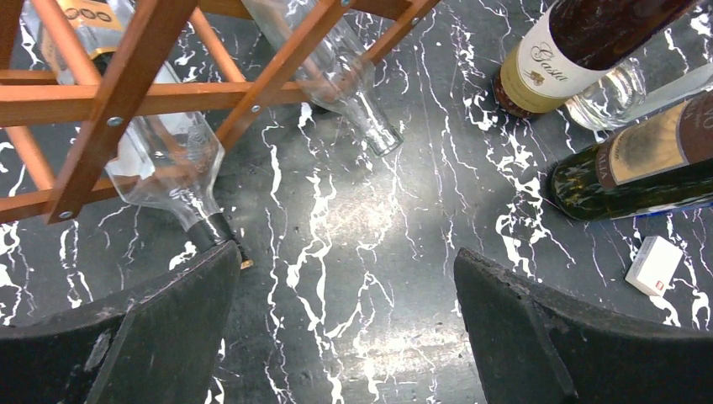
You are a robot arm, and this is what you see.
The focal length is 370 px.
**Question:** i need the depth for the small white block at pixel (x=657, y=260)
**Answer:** 36.3 cm.

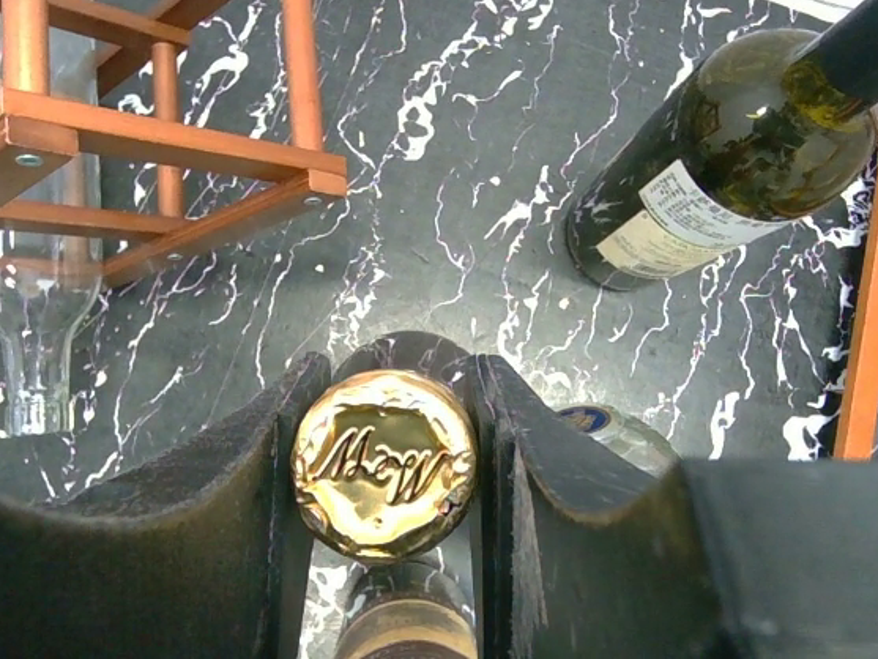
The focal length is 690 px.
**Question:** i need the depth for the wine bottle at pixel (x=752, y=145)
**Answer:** 24.6 cm.

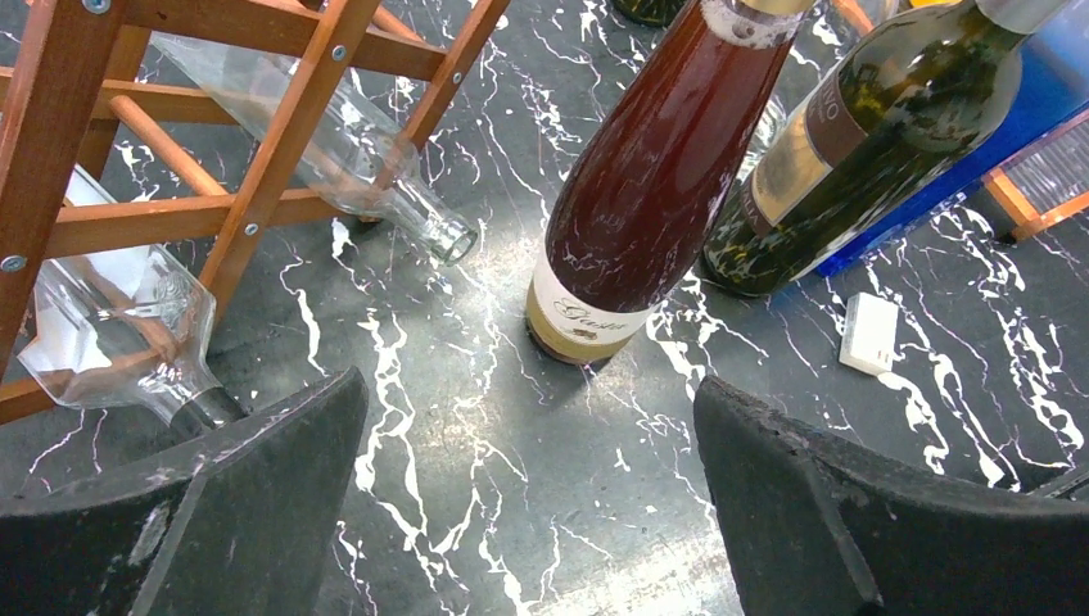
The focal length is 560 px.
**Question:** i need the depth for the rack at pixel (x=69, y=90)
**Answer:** 17.7 cm.

